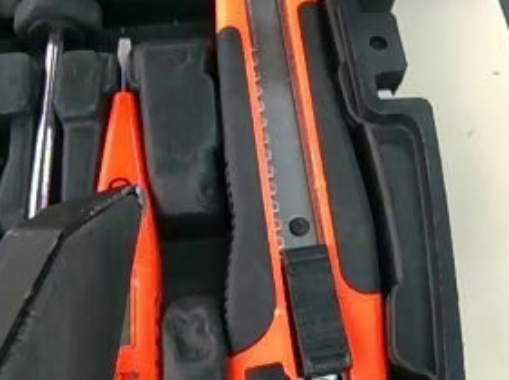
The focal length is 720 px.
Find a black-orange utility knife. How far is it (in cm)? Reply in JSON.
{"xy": [303, 288], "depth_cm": 16.2}
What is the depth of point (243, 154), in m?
0.178
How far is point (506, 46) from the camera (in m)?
0.227
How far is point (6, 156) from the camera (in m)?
0.189
